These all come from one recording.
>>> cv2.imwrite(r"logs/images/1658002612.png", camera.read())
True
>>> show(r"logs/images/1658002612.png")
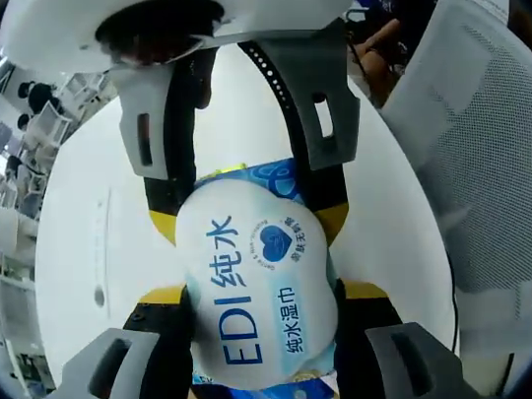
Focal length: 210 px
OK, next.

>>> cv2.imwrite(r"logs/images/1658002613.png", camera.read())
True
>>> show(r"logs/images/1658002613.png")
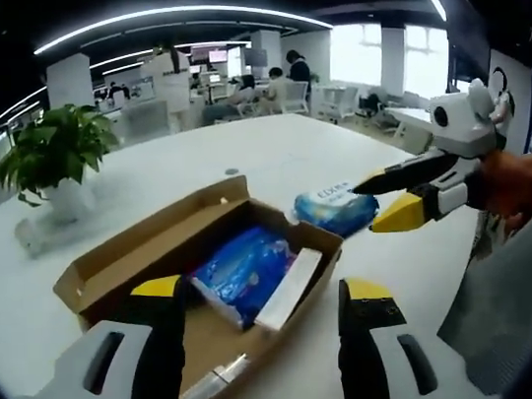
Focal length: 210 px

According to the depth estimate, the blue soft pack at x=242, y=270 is 23 cm from the camera.
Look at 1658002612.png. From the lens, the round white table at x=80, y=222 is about 38 cm away.
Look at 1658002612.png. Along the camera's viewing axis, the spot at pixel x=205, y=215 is 10 cm out.
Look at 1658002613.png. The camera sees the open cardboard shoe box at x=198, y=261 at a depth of 26 cm.
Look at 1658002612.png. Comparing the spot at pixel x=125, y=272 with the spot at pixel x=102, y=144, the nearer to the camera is the spot at pixel x=125, y=272.
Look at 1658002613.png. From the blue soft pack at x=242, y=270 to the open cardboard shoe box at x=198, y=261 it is 7 cm.
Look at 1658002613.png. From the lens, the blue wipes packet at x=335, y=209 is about 33 cm away.
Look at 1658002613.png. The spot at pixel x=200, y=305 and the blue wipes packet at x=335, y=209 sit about 25 cm from each other.
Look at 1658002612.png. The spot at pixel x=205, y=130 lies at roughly 37 cm from the camera.
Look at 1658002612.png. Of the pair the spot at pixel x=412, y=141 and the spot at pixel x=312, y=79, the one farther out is the spot at pixel x=412, y=141.
